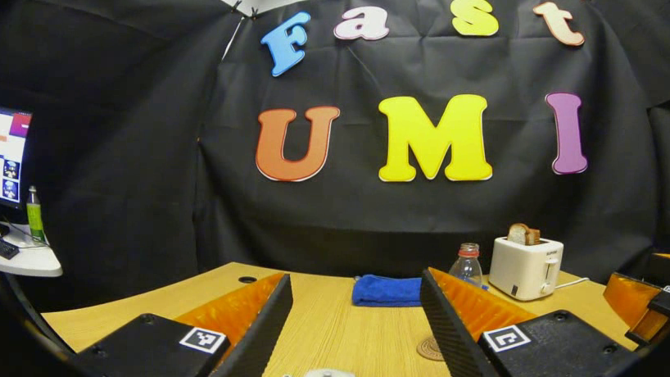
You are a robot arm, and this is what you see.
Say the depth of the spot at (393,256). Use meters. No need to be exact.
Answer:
Roughly 0.75 meters.
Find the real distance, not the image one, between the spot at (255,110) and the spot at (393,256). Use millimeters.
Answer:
Roughly 788 millimeters.
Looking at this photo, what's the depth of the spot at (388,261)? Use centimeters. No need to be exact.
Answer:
Roughly 76 centimeters.
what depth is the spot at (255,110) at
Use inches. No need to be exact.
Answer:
Roughly 38 inches.
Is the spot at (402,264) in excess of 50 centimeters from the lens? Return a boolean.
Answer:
True
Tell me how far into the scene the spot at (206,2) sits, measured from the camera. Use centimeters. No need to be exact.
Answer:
Roughly 88 centimeters.
